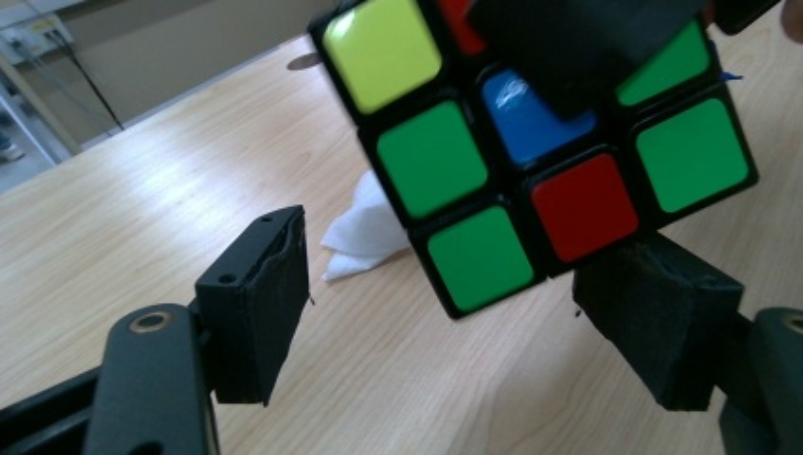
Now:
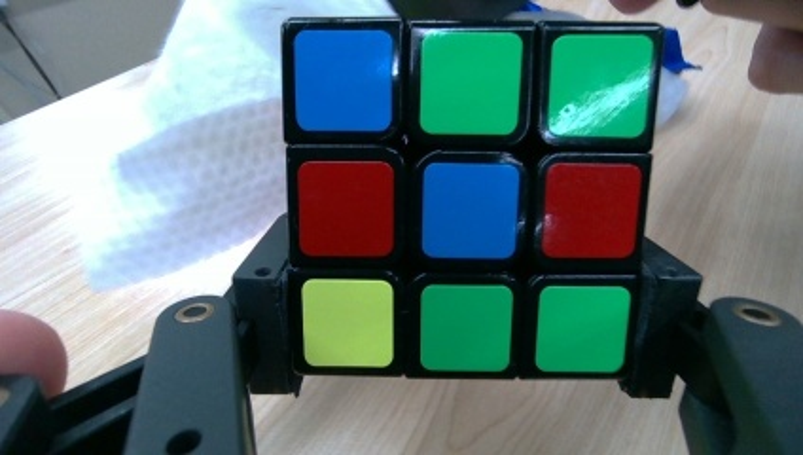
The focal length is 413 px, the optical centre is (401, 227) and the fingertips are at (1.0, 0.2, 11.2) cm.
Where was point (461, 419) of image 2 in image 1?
[498, 429]
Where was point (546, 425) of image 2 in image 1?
[581, 436]
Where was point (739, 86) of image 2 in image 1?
[783, 90]
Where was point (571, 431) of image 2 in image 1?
[606, 443]
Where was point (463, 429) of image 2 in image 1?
[500, 438]
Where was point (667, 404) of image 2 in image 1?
[704, 417]
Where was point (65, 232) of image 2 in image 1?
[134, 253]
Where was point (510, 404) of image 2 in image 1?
[545, 416]
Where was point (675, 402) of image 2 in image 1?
[713, 416]
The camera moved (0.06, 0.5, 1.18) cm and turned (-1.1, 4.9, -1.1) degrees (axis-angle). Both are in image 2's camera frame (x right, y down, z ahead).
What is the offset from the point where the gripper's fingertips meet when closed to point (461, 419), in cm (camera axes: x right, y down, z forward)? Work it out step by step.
Match in image 1: (498, 429)
Lens distortion: small
Without the rotation = (498, 429) rotated by (1.1, -4.9, 1.1) degrees = (457, 418)
Shift in x = 457 − 461 = -4 px, too small to triangulate
Estimated depth ≈ 13.6 cm
Right of the camera = (x − centre x) × depth ÷ focal length = (461 − 401) × 13.6 ÷ 413 = 2.0 cm
Down from the camera = (y − centre y) × depth ÷ focal length = (419 − 227) × 13.6 ÷ 413 = 6.3 cm
Offset = (right, down, depth) − fingertips = (2.0, 6.3, 13.6) − (1.0, 0.2, 11.2) = (1.0, 6.1, 2.4) cm
Between the fingers? no
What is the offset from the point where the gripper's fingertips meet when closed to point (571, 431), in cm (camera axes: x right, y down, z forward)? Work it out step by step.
Match in image 1: (606, 443)
Lens distortion: small
Without the rotation = (606, 443) rotated by (1.1, -4.9, 1.1) degrees = (558, 429)
Shift in x = 558 − 571 = -13 px
Pixels from centre = 558 − 401 = 157 px
Depth = (focal length × move right − pixels from centre × move ahead) ÷ shift = (413 × 0.06 − 157 × 1.18) ÷ (-13) = (24.78 − 185.26) ÷ (-13) = -160.48 ÷ (-13) = 12.3 cm
Right of the camera = (x − centre x) × depth ÷ focal length = (571 − 401) × 12.3 ÷ 413 = 5.1 cm
Down from the camera = (y − centre y) × depth ÷ focal length = (431 − 227) × 12.3 ÷ 413 = 6.1 cm
Offset = (right, down, depth) − fingertips = (5.1, 6.1, 12.3) − (1.0, 0.2, 11.2) = (4.1, 5.9, 1.1) cm
Between the fingers? no
